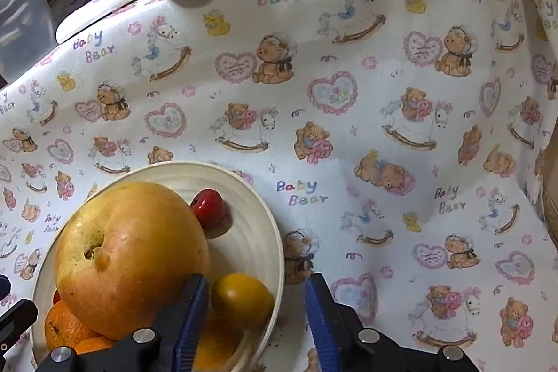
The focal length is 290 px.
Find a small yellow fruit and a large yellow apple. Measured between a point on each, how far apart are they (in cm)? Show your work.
Small yellow fruit: pixel (242, 301), depth ≈ 12.6 cm
Large yellow apple: pixel (129, 249), depth ≈ 10.8 cm
Difference in the image plane ≈ 5.2 cm
Depth difference = 12.6 − 10.8 = 1.8 cm
Total distance = √(difference in the image plane² + depth difference²) = √(5.2² + 1.8²) = 5.5 cm
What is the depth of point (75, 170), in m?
0.262
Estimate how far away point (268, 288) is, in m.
0.146
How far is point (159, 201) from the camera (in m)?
0.128
